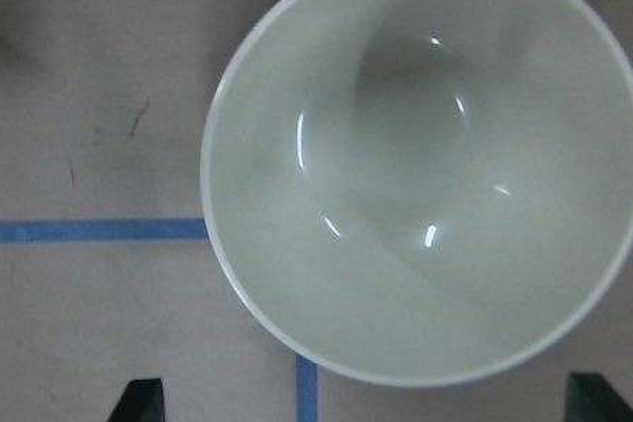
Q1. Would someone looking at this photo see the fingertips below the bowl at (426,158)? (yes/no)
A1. Yes

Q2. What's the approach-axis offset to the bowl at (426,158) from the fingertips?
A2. About 13.2 centimetres

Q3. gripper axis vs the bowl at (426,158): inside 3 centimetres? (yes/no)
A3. No

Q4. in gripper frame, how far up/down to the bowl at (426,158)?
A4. 4.1 centimetres up

